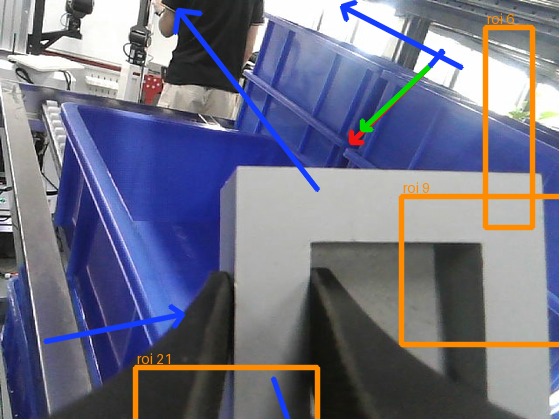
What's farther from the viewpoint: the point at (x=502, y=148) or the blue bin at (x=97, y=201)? It would be the point at (x=502, y=148).
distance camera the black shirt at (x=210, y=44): Maybe 2052 mm.
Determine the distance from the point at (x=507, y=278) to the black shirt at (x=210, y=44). Around 2096 mm.
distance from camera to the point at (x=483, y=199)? Looks like 112 mm.
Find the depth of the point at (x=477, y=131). 611 mm.
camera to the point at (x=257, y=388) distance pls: The depth is 101 mm.
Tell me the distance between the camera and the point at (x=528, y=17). Around 797 mm.
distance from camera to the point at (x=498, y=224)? 112 mm or so.
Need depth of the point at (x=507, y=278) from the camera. Approximately 111 mm.
